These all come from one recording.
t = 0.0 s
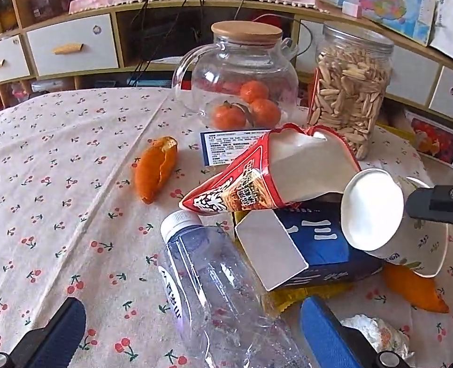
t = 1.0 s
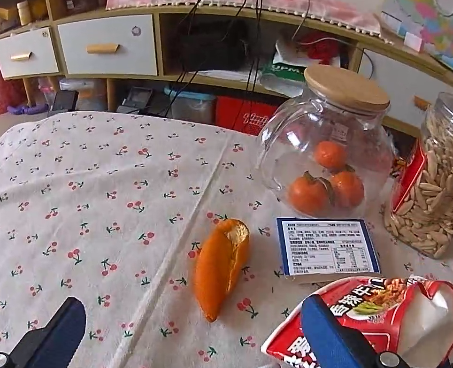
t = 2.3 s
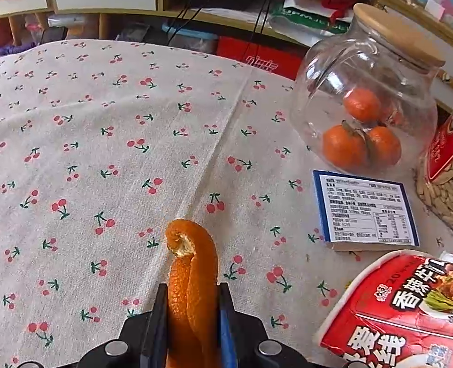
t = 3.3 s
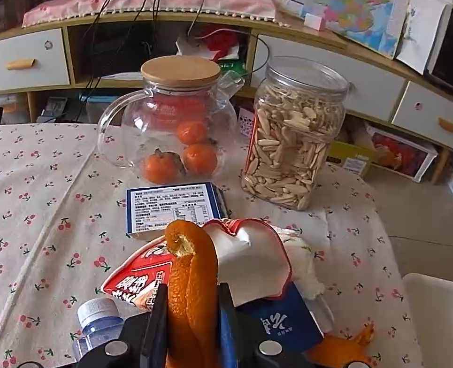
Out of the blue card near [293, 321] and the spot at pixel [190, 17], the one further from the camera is the spot at pixel [190, 17].
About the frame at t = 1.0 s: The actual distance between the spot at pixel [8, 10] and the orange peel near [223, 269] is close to 125.0 centimetres.
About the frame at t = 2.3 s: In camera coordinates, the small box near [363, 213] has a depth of 19.5 centimetres.
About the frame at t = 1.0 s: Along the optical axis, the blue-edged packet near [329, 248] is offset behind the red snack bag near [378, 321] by 11.5 centimetres.
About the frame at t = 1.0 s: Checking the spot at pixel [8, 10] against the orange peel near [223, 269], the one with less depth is the orange peel near [223, 269].
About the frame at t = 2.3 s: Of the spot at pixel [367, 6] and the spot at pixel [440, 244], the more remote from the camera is the spot at pixel [440, 244].
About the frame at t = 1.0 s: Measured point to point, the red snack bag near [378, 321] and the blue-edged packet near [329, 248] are 11.6 centimetres apart.
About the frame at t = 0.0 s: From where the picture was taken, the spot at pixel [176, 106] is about 40.0 centimetres away.
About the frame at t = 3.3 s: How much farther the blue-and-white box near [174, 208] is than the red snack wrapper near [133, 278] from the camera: 9.6 centimetres.
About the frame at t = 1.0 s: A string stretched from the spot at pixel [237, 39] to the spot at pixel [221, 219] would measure 68.7 centimetres.
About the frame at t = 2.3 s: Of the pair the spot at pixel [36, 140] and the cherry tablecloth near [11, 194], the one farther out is the spot at pixel [36, 140].
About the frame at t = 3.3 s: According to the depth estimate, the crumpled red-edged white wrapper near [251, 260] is 17.8 centimetres from the camera.
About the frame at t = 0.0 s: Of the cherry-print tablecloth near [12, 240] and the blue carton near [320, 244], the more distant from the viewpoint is the cherry-print tablecloth.
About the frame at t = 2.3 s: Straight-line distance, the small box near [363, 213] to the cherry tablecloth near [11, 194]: 26.6 centimetres.
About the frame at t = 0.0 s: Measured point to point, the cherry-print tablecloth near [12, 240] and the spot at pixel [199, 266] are 19.4 centimetres apart.
